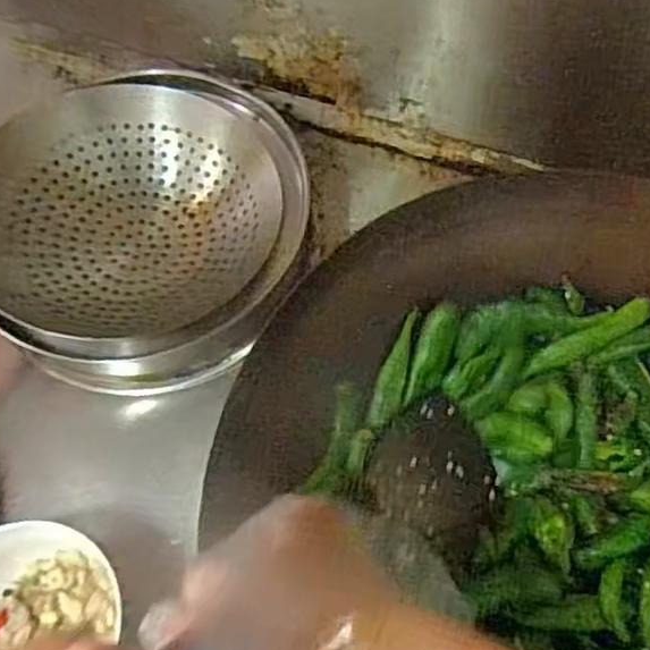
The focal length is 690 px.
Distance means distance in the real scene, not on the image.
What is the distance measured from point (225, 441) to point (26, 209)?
0.373 meters

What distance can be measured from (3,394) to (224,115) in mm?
389

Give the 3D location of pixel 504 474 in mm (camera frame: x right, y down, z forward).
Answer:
(135, 110, 504)

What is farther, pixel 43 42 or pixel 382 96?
pixel 43 42

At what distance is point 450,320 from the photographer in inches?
20.05

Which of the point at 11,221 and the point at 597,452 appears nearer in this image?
the point at 597,452

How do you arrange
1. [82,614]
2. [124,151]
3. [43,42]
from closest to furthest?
[82,614]
[124,151]
[43,42]

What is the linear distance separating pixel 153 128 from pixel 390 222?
1.138ft

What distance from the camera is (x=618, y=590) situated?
43.4 centimetres

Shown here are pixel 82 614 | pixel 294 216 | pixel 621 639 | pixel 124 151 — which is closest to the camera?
pixel 621 639

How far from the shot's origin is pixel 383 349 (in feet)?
1.651

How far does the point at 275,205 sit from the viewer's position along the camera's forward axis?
0.658 metres

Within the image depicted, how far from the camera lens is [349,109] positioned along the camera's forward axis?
2.273 ft

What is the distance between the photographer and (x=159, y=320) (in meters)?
0.642

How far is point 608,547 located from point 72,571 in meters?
0.411

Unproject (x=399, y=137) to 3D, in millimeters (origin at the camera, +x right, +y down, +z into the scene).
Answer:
(82, -199, 713)

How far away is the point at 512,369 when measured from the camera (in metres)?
0.504

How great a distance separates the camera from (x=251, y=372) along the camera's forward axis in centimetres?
46.3

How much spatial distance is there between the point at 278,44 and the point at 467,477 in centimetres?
44.0

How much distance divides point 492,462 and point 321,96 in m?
0.402

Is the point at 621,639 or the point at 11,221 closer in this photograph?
the point at 621,639

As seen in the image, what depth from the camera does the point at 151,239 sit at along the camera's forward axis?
71.7 centimetres

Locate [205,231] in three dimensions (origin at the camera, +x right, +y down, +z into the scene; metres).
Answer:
(-0.116, -0.096, 0.709)
